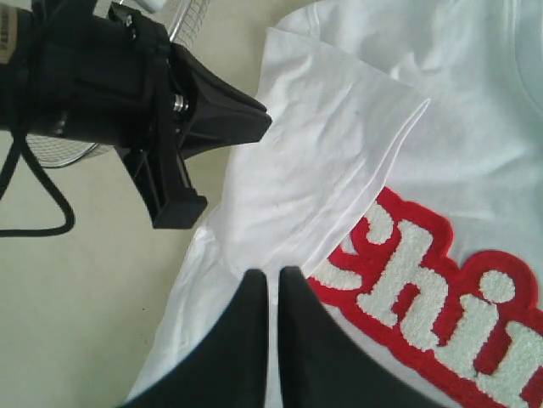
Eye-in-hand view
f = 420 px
Prompt: which one closer to camera, the surface at (190,288) or the surface at (512,32)? Answer in JSON.
Response: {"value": "surface at (512,32)"}

Prompt: Depth check: which is nearer the camera, the surface at (74,210) or the red lettering at (424,289)? Answer in JSON.
Response: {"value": "red lettering at (424,289)"}

Prompt: Out of the surface at (430,56) and the surface at (261,74), which one is the farther away? Answer in JSON.
Response: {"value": "surface at (261,74)"}

